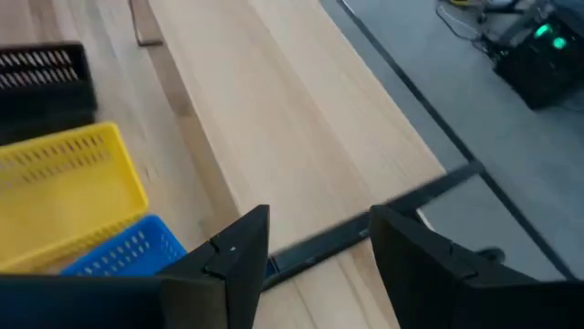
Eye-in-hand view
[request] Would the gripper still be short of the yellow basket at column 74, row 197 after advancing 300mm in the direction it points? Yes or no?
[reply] no
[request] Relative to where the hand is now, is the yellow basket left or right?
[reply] left
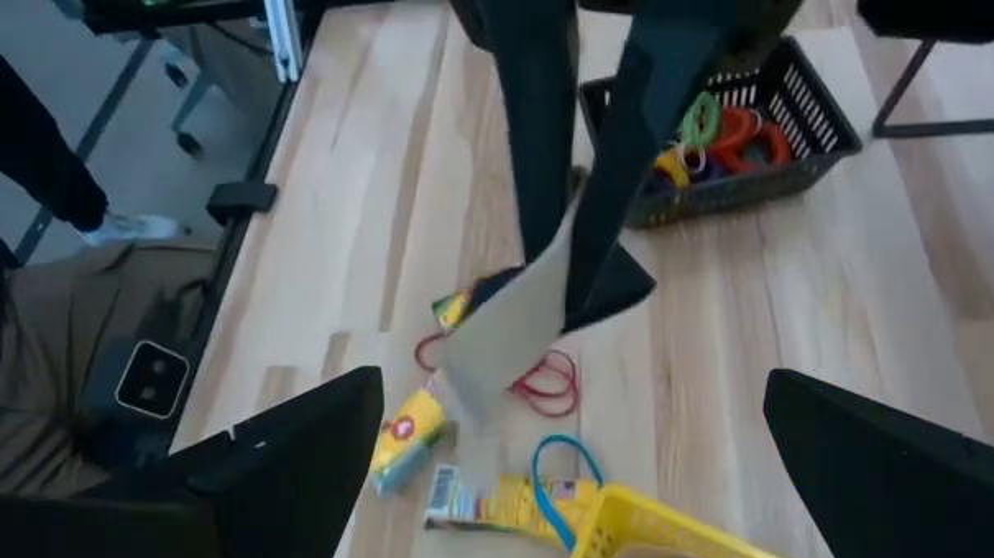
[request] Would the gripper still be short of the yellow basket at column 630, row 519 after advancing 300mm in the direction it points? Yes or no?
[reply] no
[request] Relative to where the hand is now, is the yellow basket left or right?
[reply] right
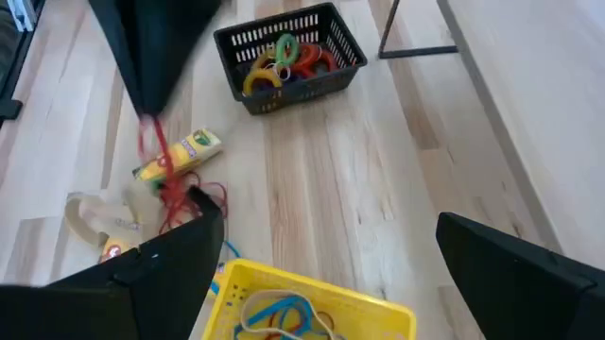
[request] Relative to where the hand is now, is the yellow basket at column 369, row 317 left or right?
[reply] right
